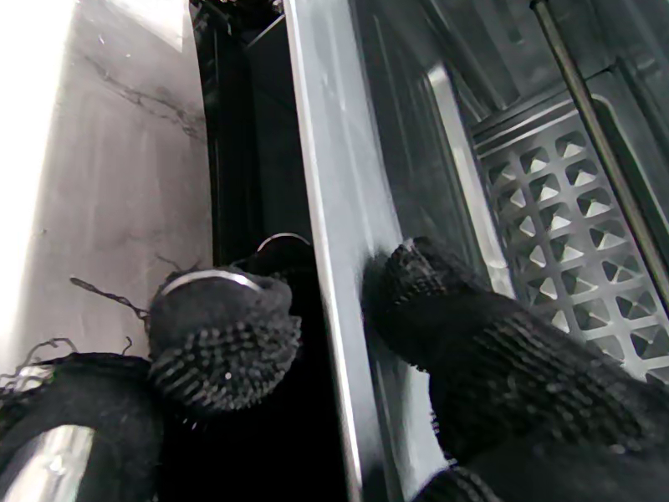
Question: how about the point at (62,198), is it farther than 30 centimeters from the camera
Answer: No

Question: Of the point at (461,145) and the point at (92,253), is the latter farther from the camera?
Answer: No

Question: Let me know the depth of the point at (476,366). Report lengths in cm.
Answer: 7.5

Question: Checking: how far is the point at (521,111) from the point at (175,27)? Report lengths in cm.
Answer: 21.3

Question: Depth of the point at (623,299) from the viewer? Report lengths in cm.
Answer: 25.6

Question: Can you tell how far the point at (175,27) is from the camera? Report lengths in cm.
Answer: 24.5

